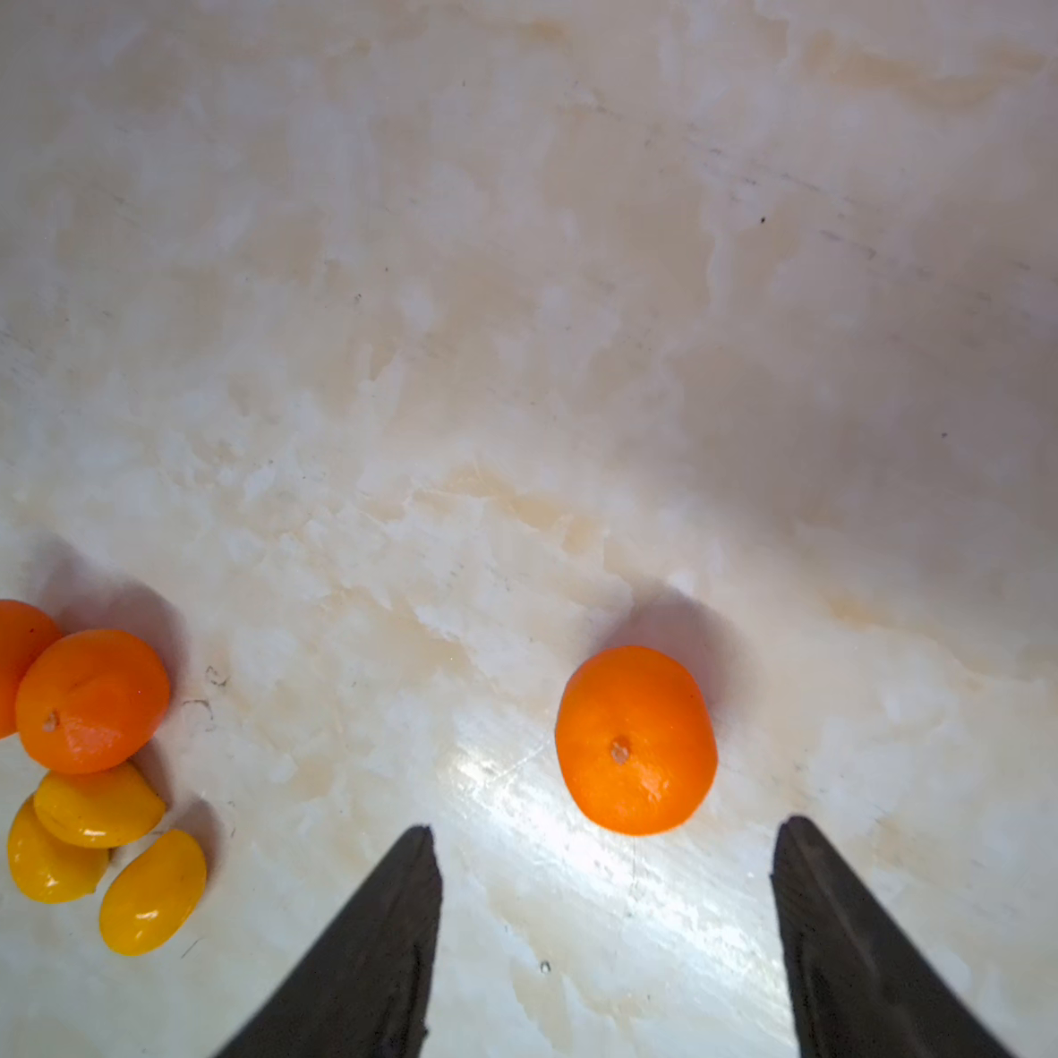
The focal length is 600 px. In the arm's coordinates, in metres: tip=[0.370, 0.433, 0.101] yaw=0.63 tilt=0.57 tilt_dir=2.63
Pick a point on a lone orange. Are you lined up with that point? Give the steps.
Lone orange: pixel (635, 739)
Spot straight below the gripper: (656, 744)
Error right in the image ≈ -0.005 m
Error up in the image ≈ 0.001 m
Image right, in the arm's axes = (cos(yaw), sin(yaw)) = (cos(0.63), sin(0.63)) = (0.808, 0.589)
Image up, in the arm's axes = (-sin(yaw), cos(yaw)) = (-0.589, 0.808)
Move = error right * image right + error up * image up = -0.005 * (0.808, 0.589) + 0.001 * (-0.589, 0.808) = (-0.005, -0.002) m
New position = tip + move = (0.370, 0.433) + (-0.005, -0.002) = (0.365, 0.431) m
Distance to move = sqrt((-0.005)^2 + (-0.002)^2) = 0.005 m
Lined up (within 0.02 m)? 0.005 < 0.02, so yes
